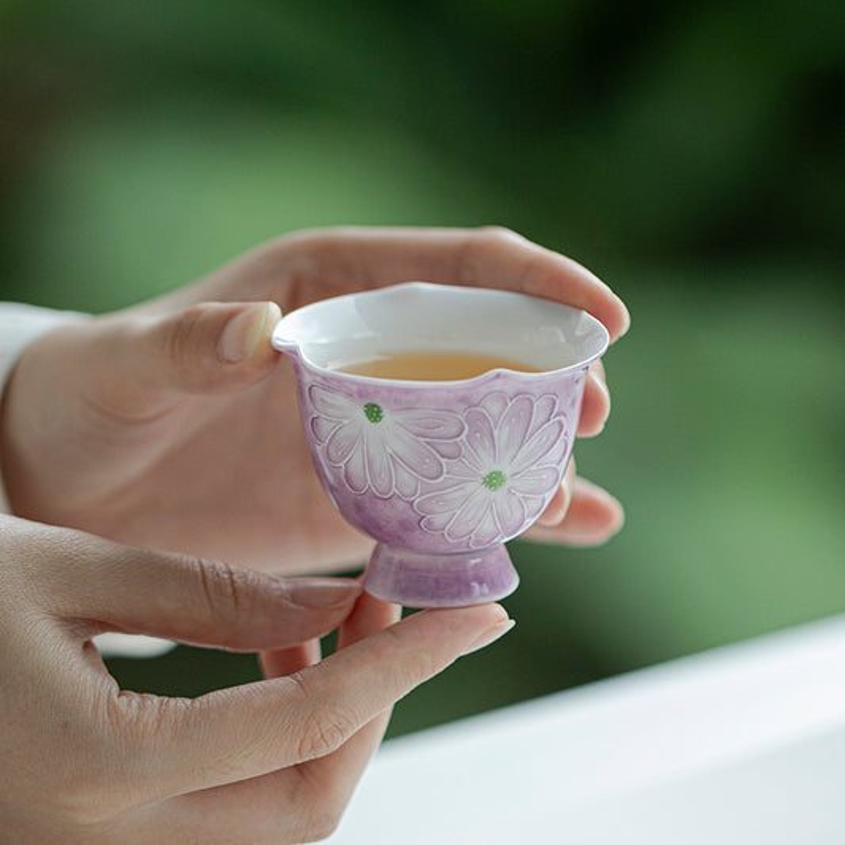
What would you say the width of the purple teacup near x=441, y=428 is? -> 6.9 centimeters
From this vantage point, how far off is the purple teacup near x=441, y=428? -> 32.9 centimeters
